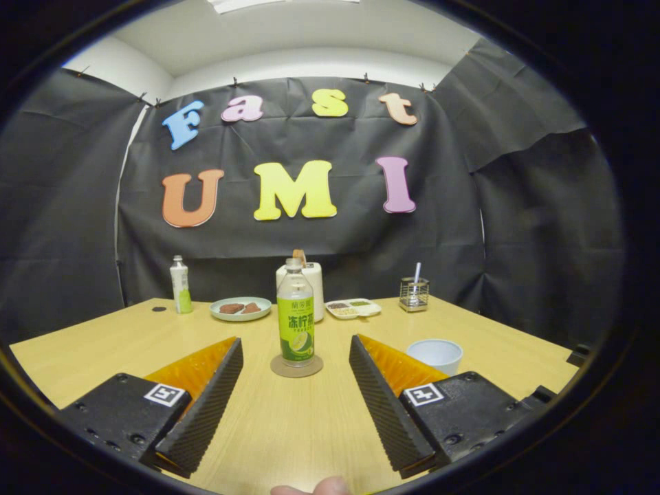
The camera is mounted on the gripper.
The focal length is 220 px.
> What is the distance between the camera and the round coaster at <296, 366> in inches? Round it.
13 in
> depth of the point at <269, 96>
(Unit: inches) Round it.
35 in
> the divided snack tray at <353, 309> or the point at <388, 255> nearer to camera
the divided snack tray at <353, 309>
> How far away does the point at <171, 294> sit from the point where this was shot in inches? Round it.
30 in
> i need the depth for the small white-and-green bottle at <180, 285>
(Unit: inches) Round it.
22 in
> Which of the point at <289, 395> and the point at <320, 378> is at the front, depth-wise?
the point at <289, 395>
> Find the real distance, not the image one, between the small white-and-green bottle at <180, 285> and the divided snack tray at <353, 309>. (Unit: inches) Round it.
21 in
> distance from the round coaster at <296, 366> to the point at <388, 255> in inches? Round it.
27 in
